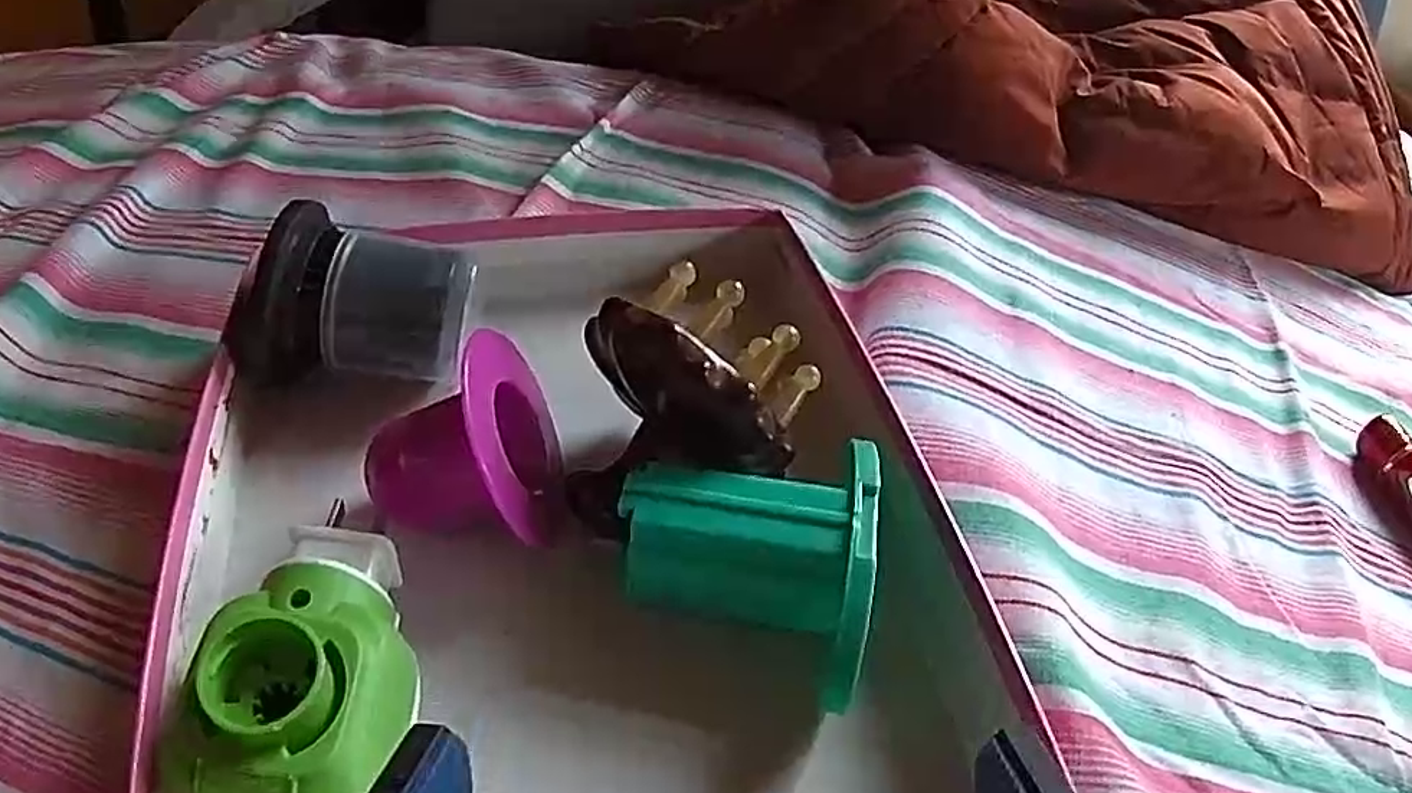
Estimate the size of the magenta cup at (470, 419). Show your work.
Actual span ~ 5.0 cm
Endpoints: (455, 530), (484, 329)
Apparent span = sqrt((484 - 455)**2 + (530 - 329)**2) = 203 px
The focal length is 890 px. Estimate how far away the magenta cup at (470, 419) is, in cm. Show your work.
Depth = focal length * actual span / apparent span = 890 * 5.0 / 203 = 21.9 cm
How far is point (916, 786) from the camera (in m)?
0.199
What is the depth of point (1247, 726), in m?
0.224
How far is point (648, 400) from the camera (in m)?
0.220
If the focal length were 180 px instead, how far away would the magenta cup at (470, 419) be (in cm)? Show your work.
Depth = focal length * actual span / apparent span = 180 * 5.0 / 203 = 4.4 cm
